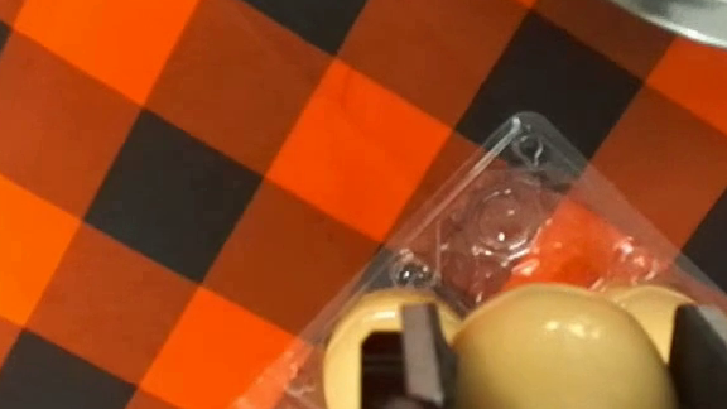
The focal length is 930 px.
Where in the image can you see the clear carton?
(505, 212)

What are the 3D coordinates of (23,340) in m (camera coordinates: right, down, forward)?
(-0.106, 0.043, 0.289)

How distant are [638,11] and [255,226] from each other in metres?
0.134

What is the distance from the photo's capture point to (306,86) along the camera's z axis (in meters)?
0.269

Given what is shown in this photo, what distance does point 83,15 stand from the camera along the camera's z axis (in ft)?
0.867

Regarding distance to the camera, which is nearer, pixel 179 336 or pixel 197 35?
pixel 197 35

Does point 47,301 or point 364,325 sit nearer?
point 364,325

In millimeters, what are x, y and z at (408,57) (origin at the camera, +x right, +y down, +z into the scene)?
(13, -42, 267)

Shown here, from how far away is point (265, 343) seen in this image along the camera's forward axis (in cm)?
29.0

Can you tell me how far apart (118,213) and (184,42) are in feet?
0.182

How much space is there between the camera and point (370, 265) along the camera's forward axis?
0.282 m

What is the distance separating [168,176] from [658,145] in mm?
145

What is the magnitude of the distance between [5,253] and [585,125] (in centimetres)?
17.7

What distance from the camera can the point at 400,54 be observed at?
26.7 centimetres

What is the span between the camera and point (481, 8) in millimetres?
264

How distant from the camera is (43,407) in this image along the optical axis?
0.295 meters

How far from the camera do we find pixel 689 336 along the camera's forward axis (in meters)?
0.159

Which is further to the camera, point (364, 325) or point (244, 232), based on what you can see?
point (244, 232)
